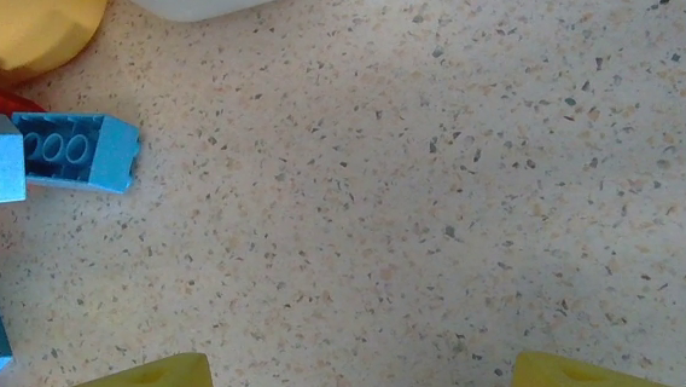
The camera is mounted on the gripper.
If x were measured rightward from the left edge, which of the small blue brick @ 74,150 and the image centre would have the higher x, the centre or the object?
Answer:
the centre
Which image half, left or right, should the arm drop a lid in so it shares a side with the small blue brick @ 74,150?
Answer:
left
